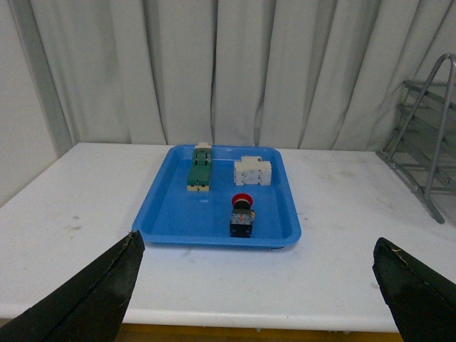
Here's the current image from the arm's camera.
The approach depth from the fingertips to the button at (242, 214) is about 29.2 cm.
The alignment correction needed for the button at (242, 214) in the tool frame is 1.6 cm to the right and 21.9 cm down.
